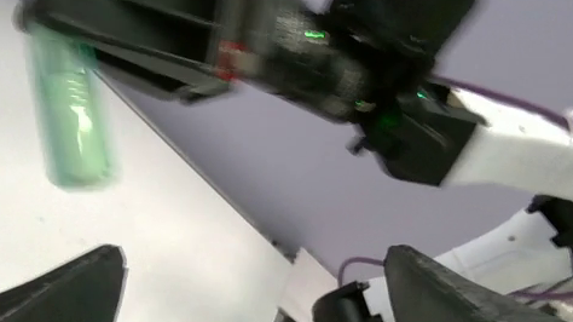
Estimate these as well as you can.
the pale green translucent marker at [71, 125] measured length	6.8 cm
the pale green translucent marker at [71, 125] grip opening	2.6 cm
